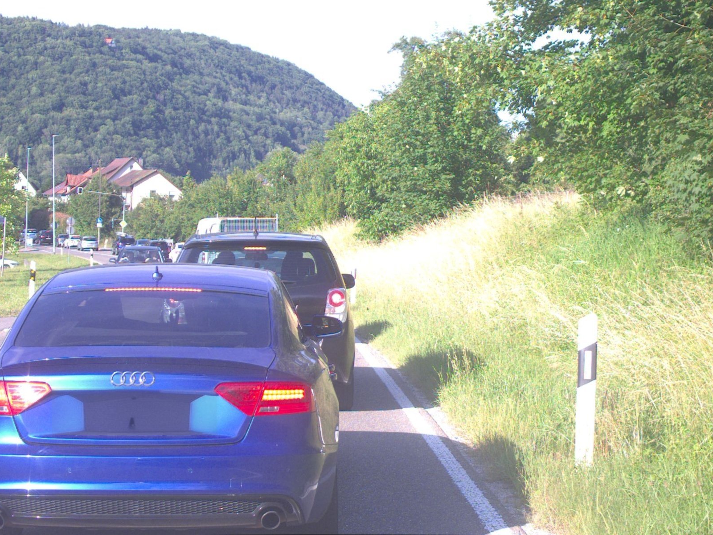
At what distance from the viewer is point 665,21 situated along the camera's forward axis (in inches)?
899

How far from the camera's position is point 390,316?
2801 centimetres

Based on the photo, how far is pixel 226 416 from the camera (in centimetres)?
658

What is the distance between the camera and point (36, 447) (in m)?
6.53

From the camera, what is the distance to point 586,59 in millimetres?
23922

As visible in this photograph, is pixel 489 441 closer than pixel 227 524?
No

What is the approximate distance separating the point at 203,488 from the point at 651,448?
14.5 ft

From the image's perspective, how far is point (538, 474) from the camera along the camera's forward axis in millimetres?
9483

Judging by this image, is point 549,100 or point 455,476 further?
point 549,100

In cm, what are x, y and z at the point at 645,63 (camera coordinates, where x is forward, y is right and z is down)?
(2395, 451, -317)

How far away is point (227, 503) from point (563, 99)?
761 inches

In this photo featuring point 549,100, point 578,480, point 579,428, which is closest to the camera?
point 578,480

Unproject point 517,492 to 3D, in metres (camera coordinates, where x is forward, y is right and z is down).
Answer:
(9.58, 1.01, 1.40)

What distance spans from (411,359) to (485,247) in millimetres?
20117

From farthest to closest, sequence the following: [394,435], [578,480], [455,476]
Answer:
[394,435] > [455,476] > [578,480]

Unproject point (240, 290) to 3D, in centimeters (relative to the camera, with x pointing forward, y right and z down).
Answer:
(735, -56, 11)

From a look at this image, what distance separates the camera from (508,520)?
334 inches

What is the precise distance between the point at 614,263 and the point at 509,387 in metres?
11.3

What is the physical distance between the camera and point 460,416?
43.4 feet

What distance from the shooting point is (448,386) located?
50.8ft

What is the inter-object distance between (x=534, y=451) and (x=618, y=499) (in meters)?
1.95

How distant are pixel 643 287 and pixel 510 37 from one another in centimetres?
711
